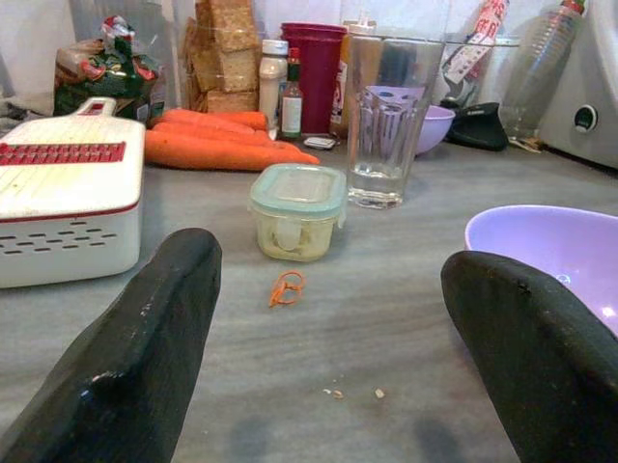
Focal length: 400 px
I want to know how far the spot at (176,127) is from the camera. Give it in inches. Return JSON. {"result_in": 17.5}
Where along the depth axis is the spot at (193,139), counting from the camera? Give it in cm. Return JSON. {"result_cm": 42.1}
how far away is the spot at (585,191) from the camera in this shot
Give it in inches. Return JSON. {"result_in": 18.6}
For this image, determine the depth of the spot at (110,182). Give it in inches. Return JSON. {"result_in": 9.0}
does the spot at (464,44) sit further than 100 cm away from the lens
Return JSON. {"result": false}
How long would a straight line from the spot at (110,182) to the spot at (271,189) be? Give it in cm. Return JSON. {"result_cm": 10.0}
